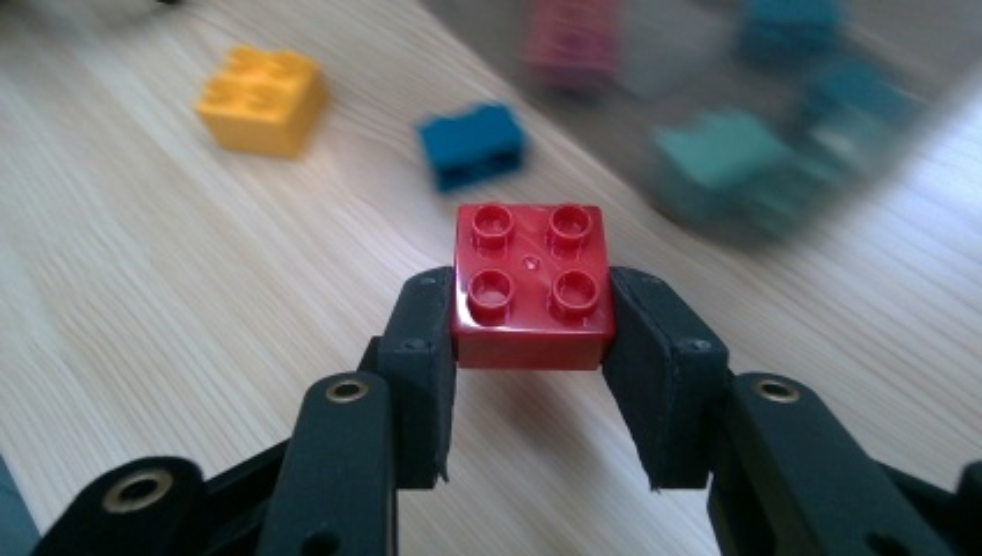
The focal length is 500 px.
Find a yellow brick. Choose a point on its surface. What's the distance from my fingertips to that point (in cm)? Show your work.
Where the fingertips would meet: at (529, 316), depth ≈ 11.2 cm
Yellow brick: at (260, 105), depth ≈ 16.0 cm
Ahead = object depth - fingertip depth = 16.0 - 11.2 = 4.8 cm
Right of the fingertips ≈ -8.2 cm
Down from the fingertips ≈ -6.4 cm
Distance = √(ahead² + right² + down²) = √(4.8² + (-8.2)² + (-6.4)²) = 11.5 cm
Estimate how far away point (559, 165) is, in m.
0.170
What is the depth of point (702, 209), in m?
0.145
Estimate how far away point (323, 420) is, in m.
0.062
